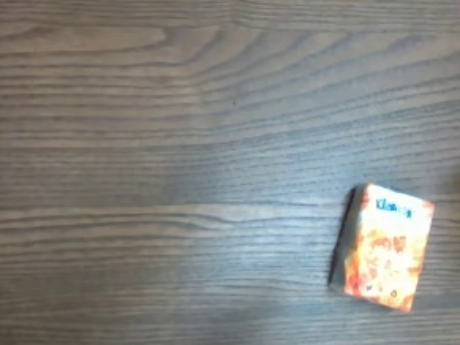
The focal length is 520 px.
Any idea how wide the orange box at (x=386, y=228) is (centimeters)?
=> 5.5
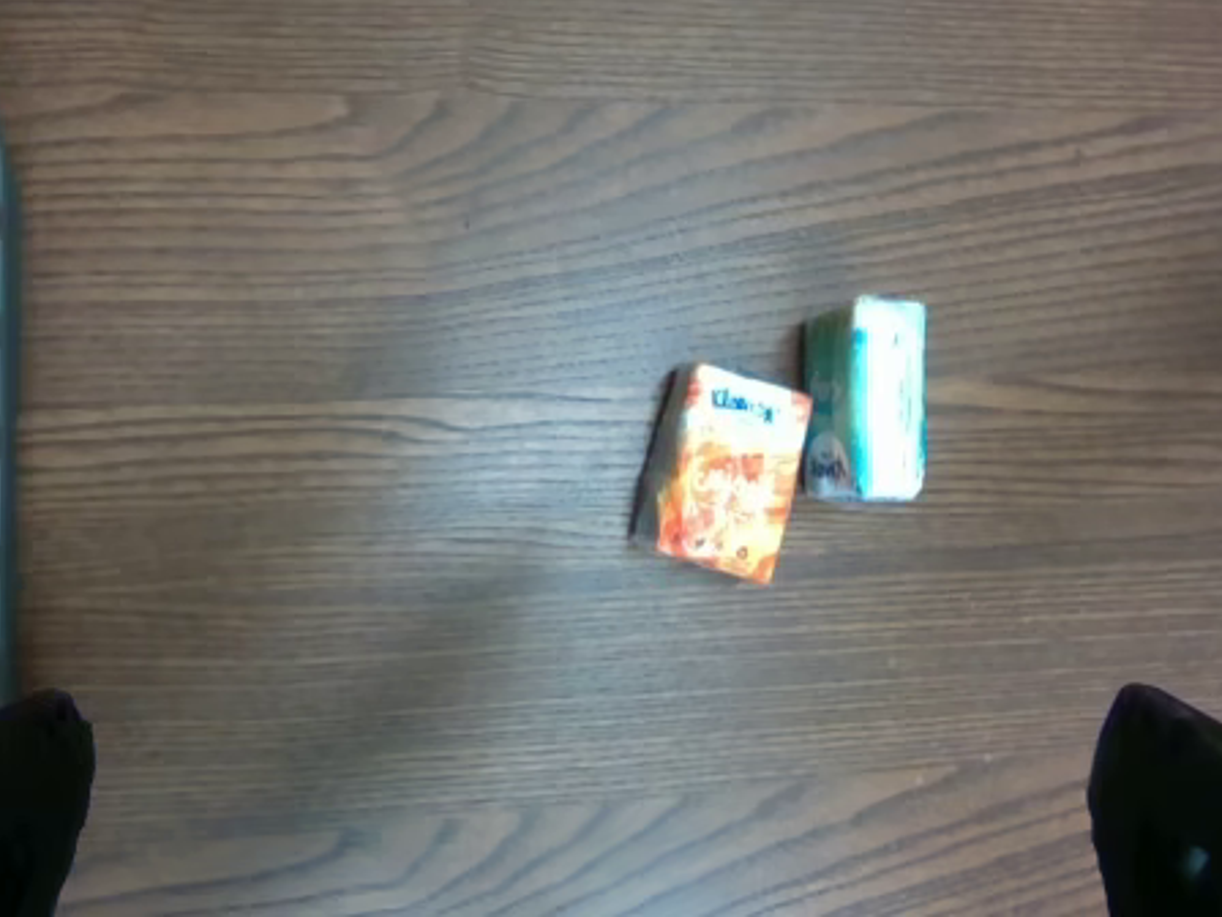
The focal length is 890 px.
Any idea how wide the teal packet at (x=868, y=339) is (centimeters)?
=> 4.0
